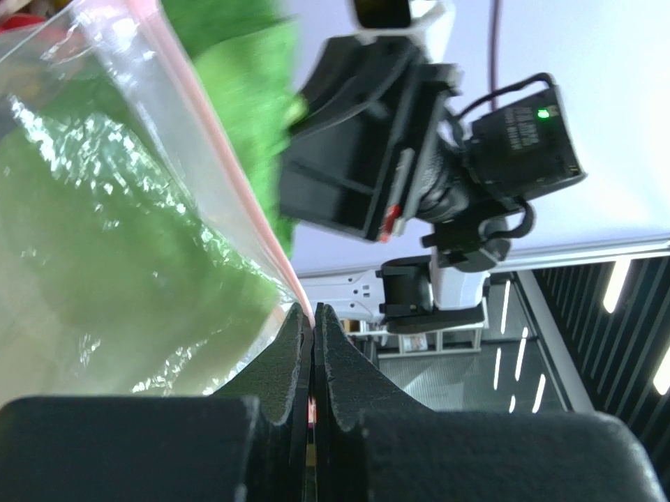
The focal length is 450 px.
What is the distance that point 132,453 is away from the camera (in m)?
0.03

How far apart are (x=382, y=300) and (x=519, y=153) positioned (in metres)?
0.35

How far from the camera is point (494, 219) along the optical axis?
33.9cm

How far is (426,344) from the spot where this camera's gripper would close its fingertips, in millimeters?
4598

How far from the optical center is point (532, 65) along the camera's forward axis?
69.7 centimetres

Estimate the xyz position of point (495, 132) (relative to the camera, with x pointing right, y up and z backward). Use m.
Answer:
(0.097, 0.072, -0.279)

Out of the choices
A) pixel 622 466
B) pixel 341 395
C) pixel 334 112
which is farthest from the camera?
pixel 334 112

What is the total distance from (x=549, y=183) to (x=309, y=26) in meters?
0.47

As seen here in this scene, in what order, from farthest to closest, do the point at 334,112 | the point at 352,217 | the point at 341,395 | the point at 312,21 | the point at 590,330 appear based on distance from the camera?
the point at 590,330 > the point at 312,21 > the point at 352,217 > the point at 334,112 > the point at 341,395

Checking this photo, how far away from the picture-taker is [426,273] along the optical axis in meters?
0.60

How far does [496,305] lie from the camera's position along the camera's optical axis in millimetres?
4567

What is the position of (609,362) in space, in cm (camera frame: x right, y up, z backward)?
(207.7, -85.0, -348.8)

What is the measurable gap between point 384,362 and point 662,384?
2.33 meters

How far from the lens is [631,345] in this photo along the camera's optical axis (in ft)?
10.47

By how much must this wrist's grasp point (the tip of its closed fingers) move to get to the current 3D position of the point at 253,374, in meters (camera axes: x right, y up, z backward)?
(-0.008, -0.003, 0.064)

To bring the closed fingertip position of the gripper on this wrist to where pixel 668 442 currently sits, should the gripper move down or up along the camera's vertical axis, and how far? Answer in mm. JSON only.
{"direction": "down", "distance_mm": 1168}

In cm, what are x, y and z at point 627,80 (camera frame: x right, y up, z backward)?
(44.7, 26.1, -70.9)

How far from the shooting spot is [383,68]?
8.64 inches

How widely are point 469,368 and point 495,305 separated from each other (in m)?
0.69

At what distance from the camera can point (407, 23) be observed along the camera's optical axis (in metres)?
0.25

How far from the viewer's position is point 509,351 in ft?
14.24

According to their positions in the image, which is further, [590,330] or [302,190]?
[590,330]

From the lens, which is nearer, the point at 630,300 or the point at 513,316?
the point at 630,300

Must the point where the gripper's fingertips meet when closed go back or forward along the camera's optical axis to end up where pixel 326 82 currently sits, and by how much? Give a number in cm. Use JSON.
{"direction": "forward", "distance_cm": 7.9}

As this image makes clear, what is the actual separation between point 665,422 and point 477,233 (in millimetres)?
3393

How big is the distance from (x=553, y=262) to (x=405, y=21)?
0.77 m

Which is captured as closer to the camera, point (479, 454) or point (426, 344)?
point (479, 454)
